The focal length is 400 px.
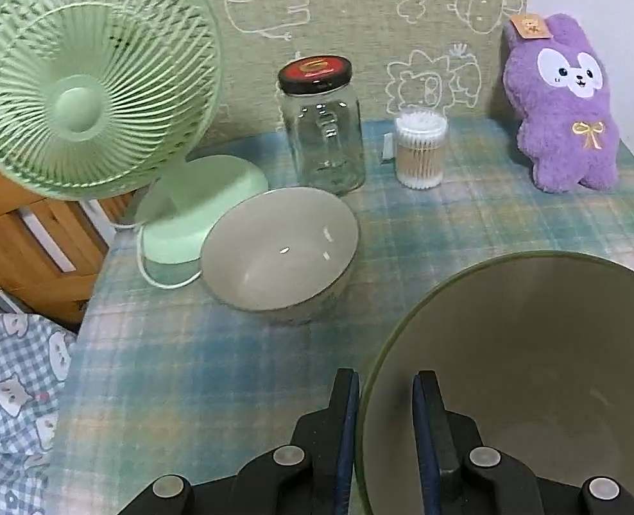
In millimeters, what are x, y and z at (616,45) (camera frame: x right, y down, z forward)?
(391, -303, 364)

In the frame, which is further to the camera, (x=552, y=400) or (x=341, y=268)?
(x=341, y=268)

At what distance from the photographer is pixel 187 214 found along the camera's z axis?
418mm

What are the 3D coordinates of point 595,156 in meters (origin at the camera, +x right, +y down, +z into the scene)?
(0.298, -0.116, 0.342)

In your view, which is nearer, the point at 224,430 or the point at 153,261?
the point at 224,430

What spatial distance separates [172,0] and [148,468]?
0.334 metres

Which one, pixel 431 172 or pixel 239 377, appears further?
pixel 431 172

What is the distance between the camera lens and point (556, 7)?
34.8 cm

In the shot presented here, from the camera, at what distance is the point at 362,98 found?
1.566ft

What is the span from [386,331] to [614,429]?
207 mm

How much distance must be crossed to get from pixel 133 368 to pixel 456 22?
506mm

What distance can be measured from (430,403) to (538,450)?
7.5 cm

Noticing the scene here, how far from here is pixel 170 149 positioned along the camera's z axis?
11.83 inches

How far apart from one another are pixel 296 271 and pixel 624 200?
383 mm

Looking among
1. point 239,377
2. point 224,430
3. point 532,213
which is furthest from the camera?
point 532,213

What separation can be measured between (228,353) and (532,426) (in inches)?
9.86

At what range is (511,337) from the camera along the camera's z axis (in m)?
0.130

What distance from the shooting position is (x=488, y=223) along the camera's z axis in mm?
366

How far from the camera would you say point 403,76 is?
450 millimetres

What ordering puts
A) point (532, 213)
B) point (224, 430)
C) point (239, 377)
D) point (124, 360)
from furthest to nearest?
point (532, 213), point (124, 360), point (239, 377), point (224, 430)

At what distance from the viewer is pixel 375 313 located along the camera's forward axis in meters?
0.321

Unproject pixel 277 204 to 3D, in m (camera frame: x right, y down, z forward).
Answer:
(-0.035, -0.045, 0.338)

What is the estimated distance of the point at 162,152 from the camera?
0.967 ft
